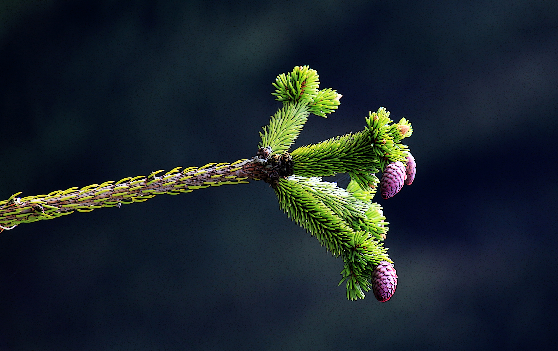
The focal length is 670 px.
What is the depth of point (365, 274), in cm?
44.8
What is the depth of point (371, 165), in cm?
44.3
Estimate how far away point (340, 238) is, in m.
0.446
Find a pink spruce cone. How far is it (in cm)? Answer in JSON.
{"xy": [384, 281], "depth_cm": 42.8}
